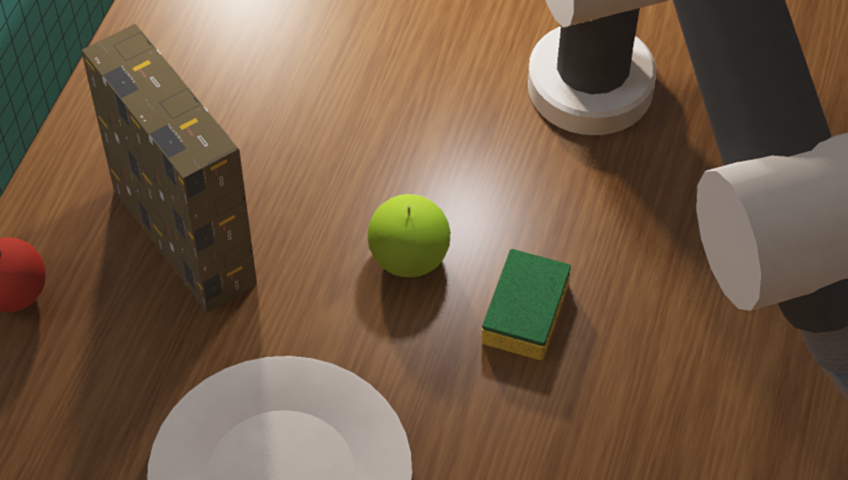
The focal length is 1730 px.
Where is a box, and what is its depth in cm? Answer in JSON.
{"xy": [172, 166], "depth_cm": 143.1}
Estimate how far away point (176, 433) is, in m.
1.50
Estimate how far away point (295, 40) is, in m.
1.78
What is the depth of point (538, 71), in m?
1.72
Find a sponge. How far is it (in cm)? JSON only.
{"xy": [526, 304], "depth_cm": 156.0}
